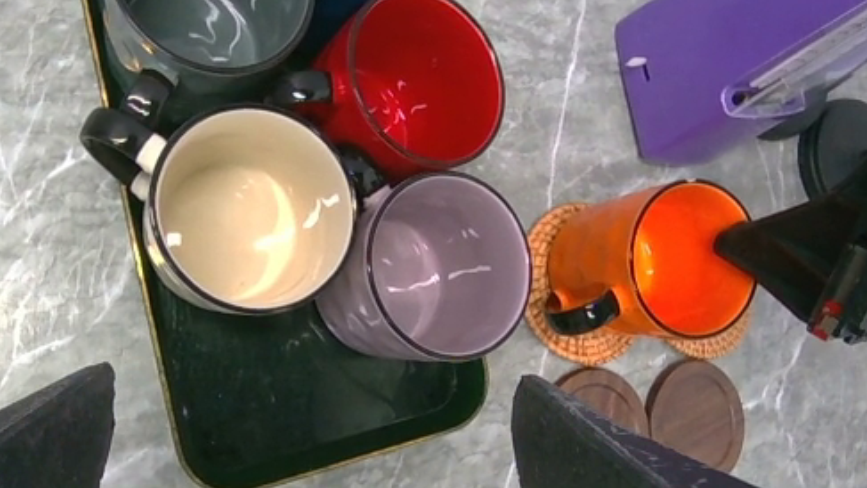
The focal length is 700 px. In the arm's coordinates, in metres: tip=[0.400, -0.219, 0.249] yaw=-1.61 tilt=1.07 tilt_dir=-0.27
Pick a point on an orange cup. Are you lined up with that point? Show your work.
Orange cup: pixel (600, 271)
Going straight down, the gripper lands at: (153, 394)
Gap right in the picture ≈ 0.229 m
Gap up in the picture ≈ 0.072 m
Picture right, in the arm's axes = (cos(yaw), sin(yaw)) = (cos(-1.61), sin(-1.61)) = (-0.039, -0.999)
Picture up, in the arm's axes = (-sin(yaw), cos(yaw)) = (0.999, -0.039)
Move = gap right * picture right + gap up * picture up = 0.229 * (-0.039, -0.999) + 0.072 * (0.999, -0.039) = (0.063, -0.232) m
New position = tip + move = (0.400, -0.219) + (0.063, -0.232) = (0.463, -0.451) m
Distance to move = sqrt(0.063^2 + (-0.232)^2) = 0.240 m
Lined up (within 0.02 m)? 0.240 >= 0.02, so no
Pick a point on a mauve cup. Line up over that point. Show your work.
Mauve cup: pixel (431, 285)
Going straight down, the gripper lands at: (153, 394)
Gap right in the picture ≈ 0.154 m
Gap up in the picture ≈ 0.066 m
Picture right, in the arm's axes = (cos(yaw), sin(yaw)) = (cos(-1.61), sin(-1.61)) = (-0.039, -0.999)
Picture up, in the arm's axes = (-sin(yaw), cos(yaw)) = (0.999, -0.039)
Move = gap right * picture right + gap up * picture up = 0.154 * (-0.039, -0.999) + 0.066 * (0.999, -0.039) = (0.060, -0.156) m
New position = tip + move = (0.400, -0.219) + (0.060, -0.156) = (0.460, -0.375) m
Distance to move = sqrt(0.060^2 + (-0.156)^2) = 0.167 m
Already lined up (within 0.02 m)? 0.167 >= 0.02, so no
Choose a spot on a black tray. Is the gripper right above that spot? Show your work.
Black tray: pixel (273, 405)
Going straight down, the gripper lands at: (153, 394)
Gap right in the picture ≈ 0.063 m
Gap up in the picture ≈ -0.005 m
Picture right, in the arm's axes = (cos(yaw), sin(yaw)) = (cos(-1.61), sin(-1.61)) = (-0.039, -0.999)
Picture up, in the arm's axes = (-sin(yaw), cos(yaw)) = (0.999, -0.039)
Move = gap right * picture right + gap up * picture up = 0.063 * (-0.039, -0.999) + (-0.005) * (0.999, -0.039) = (-0.007, -0.063) m
New position = tip + move = (0.400, -0.219) + (-0.007, -0.063) = (0.393, -0.282) m
Distance to move = sqrt((-0.007)^2 + (-0.063)^2) = 0.063 m
Lined up (within 0.02 m)? 0.063 >= 0.02, so no
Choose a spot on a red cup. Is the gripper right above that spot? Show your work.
Red cup: pixel (403, 86)
Going straight down, the gripper lands at: (153, 394)
Gap right in the picture ≈ 0.117 m
Gap up in the picture ≈ 0.170 m
Picture right, in the arm's axes = (cos(yaw), sin(yaw)) = (cos(-1.61), sin(-1.61)) = (-0.039, -0.999)
Picture up, in the arm's axes = (-sin(yaw), cos(yaw)) = (0.999, -0.039)
Move = gap right * picture right + gap up * picture up = 0.117 * (-0.039, -0.999) + 0.170 * (0.999, -0.039) = (0.165, -0.124) m
New position = tip + move = (0.400, -0.219) + (0.165, -0.124) = (0.565, -0.343) m
Distance to move = sqrt(0.165^2 + (-0.124)^2) = 0.206 m
Lined up (within 0.02 m)? 0.206 >= 0.02, so no
